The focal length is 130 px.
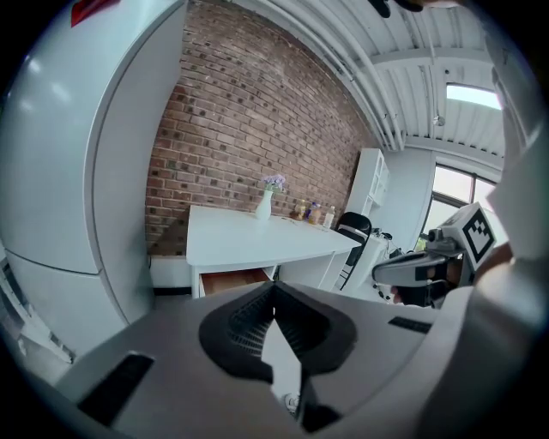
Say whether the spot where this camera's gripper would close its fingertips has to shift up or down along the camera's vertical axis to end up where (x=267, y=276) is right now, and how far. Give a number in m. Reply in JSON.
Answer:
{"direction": "down", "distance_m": 0.206}

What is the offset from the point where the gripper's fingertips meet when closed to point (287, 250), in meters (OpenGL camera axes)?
(0.047, -0.080, -0.427)

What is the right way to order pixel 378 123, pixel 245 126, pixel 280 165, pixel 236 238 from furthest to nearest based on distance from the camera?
pixel 378 123 → pixel 280 165 → pixel 245 126 → pixel 236 238

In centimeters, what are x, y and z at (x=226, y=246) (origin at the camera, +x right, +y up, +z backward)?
(-16.9, -9.5, -42.9)

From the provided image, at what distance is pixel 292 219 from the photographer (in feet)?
4.058

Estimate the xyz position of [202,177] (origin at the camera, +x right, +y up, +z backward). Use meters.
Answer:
(-0.458, 0.265, -0.746)

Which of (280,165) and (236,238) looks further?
(280,165)

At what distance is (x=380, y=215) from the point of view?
2.102m

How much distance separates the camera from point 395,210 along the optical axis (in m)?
1.933

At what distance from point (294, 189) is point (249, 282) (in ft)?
2.901

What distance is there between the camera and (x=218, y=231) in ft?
1.731

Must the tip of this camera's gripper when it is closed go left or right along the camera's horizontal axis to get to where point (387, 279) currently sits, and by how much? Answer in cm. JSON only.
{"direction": "right", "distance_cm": 15.8}

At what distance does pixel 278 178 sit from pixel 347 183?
4.457ft

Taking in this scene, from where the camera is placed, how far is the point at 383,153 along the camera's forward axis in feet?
6.947

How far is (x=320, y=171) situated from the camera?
1.290 meters

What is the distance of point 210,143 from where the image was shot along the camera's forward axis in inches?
27.49

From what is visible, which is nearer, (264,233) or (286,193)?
(264,233)

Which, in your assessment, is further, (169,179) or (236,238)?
(169,179)

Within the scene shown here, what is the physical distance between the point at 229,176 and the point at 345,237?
107.9 cm

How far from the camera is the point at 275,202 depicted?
111.6cm

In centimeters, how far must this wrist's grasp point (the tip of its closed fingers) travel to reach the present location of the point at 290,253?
42.0

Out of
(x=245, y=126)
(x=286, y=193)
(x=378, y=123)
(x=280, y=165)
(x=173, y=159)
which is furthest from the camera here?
(x=378, y=123)

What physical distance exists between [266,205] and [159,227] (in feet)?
2.409

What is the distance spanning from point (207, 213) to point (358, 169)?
6.304 ft

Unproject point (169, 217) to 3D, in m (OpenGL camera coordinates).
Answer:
(-0.678, 0.012, -0.702)

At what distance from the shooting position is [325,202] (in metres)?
1.510

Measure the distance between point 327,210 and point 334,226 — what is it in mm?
370
